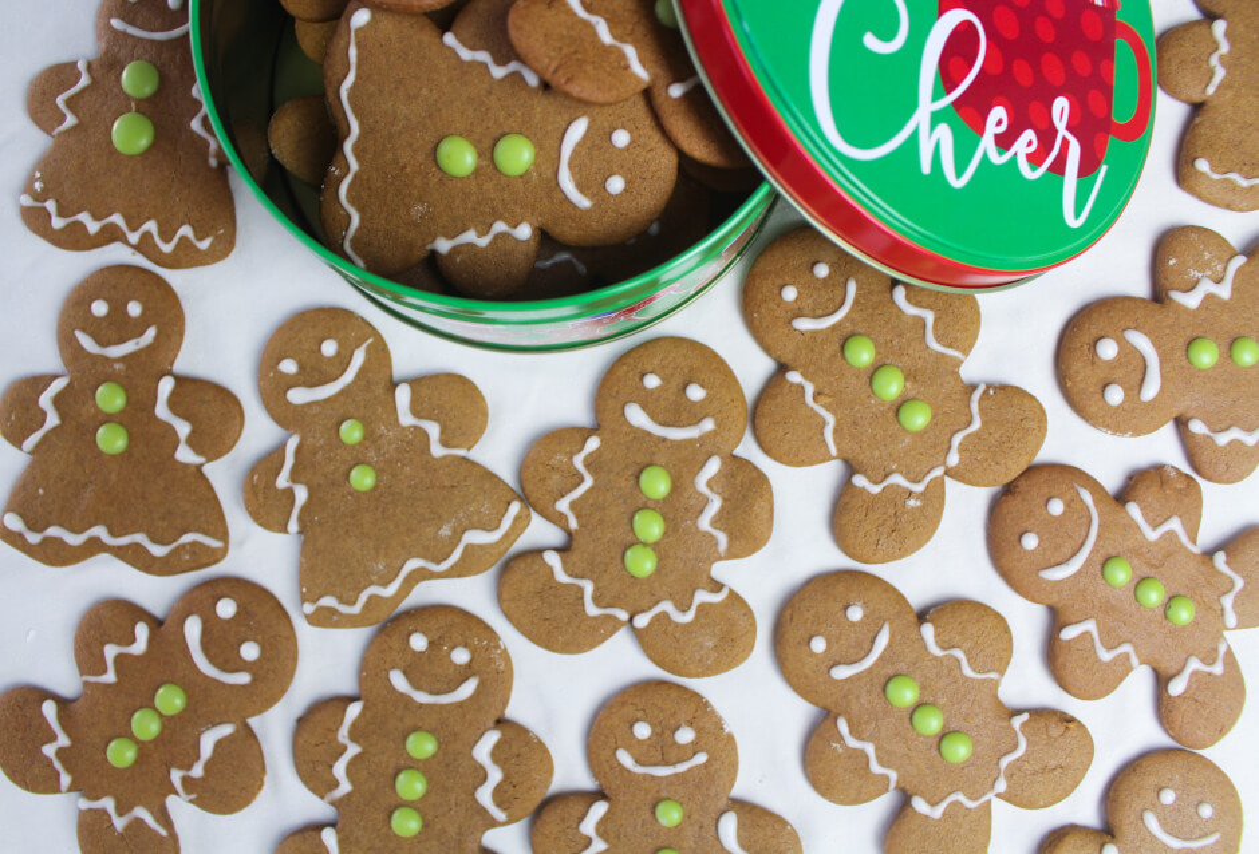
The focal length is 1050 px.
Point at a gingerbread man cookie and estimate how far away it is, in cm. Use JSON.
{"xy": [646, 516], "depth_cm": 28.6}
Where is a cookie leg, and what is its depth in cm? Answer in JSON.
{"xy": [555, 604], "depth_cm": 29.0}
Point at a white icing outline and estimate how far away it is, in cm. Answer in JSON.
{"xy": [419, 562], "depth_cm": 28.9}
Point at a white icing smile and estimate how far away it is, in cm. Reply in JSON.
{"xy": [115, 347], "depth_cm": 29.2}
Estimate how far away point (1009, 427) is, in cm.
29.1
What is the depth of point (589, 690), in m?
0.295
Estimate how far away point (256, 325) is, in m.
0.297
